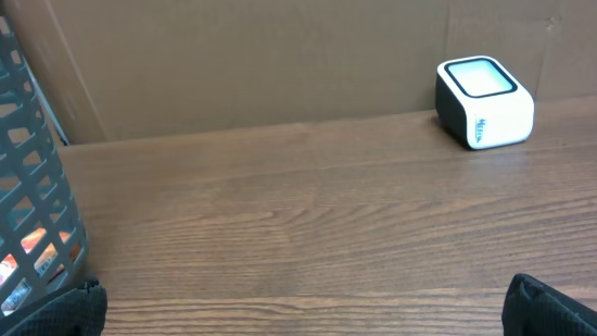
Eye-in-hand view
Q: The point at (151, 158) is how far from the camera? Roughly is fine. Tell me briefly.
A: 0.58 meters, roughly.
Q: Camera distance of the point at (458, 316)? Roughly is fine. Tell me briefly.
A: Somewhere near 0.26 meters.
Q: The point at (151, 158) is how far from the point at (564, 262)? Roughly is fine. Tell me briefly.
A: Best guess: 0.56 meters.
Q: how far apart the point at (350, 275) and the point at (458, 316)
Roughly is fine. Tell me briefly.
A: 0.09 meters
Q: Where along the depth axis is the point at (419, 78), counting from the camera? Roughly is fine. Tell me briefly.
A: Roughly 0.57 meters from the viewpoint.
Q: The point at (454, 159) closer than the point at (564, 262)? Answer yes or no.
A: No
